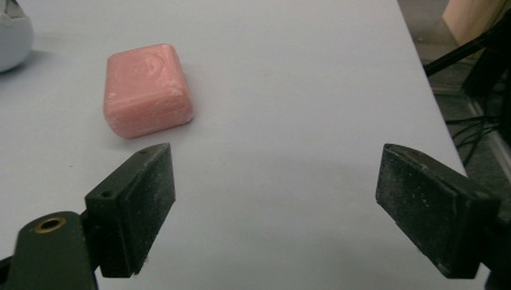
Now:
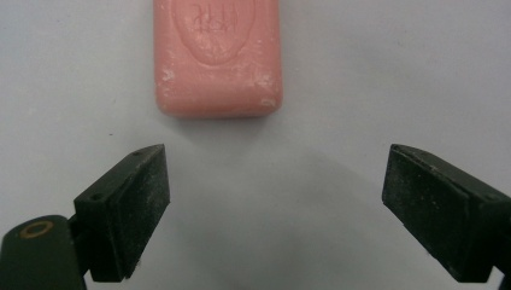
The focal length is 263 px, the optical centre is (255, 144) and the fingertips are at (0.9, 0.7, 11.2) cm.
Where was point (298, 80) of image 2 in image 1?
[207, 103]
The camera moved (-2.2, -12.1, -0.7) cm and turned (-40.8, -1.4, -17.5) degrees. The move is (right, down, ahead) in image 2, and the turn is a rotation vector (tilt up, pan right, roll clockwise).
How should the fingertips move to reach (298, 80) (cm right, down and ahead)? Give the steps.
Same point in image 1: (207, 103)
Lens distortion: small
With the camera's turn undone = (207, 103) rotated by (40.8, 1.4, 17.5) degrees = (252, -184)
Shift in y = -184 - 80 = -264 px
Pixels from centre = -184 - 144 = -328 px
Depth = (focal length * move down - pixels from centre * move ahead) / shift = (263 * (-12.1) - (-328) * (-0.7)) / (-264) = (-3182.3 - 229.6) / (-264) = -3411.9 / (-264) = 12.9 cm
Right of the camera = (x - centre x) * depth / focal length = (298 - 255) * 12.9 / 263 = 2.1 cm
Down from the camera = (y - centre y) * depth / focal length = (80 - 144) * 12.9 / 263 = -3.1 cm
From the fingertips = (right, down, depth) - fingertips = (2.1, -3.1, 12.9) - (0.9, 0.7, 11.2) = (1.2, -3.8, 1.7) cm
Would closing now pinch that exact spot? no
